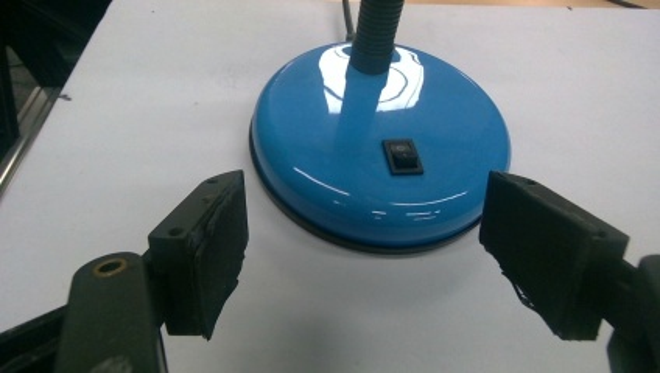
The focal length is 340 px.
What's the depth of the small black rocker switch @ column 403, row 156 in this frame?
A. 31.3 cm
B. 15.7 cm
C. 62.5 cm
B

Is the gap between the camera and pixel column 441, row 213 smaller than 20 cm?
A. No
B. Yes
B

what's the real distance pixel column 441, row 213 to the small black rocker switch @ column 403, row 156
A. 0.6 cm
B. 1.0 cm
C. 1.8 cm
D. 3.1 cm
D

